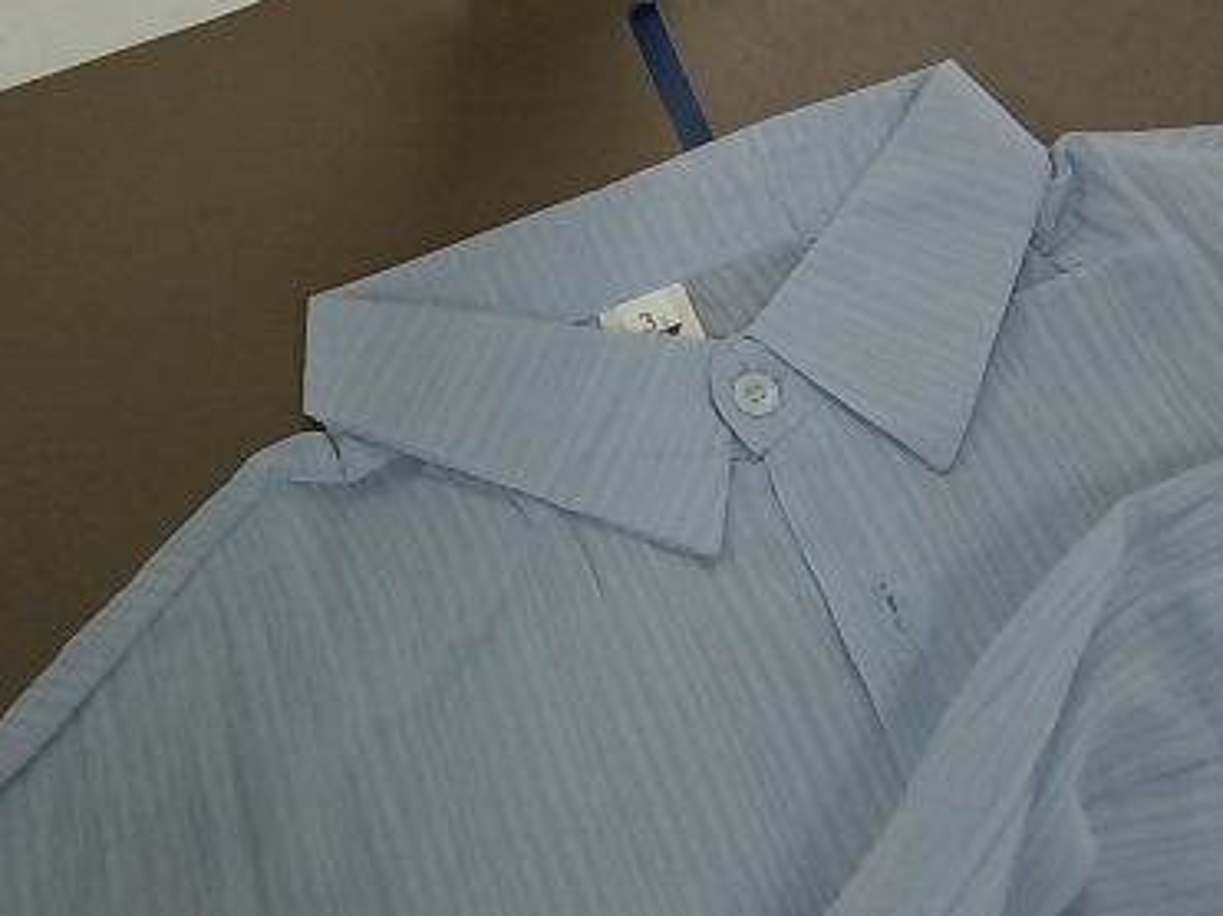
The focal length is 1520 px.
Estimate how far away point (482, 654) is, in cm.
38.8
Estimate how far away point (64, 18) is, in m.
0.674
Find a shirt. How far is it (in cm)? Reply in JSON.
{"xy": [542, 677], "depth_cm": 38.3}
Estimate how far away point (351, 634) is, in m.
0.397
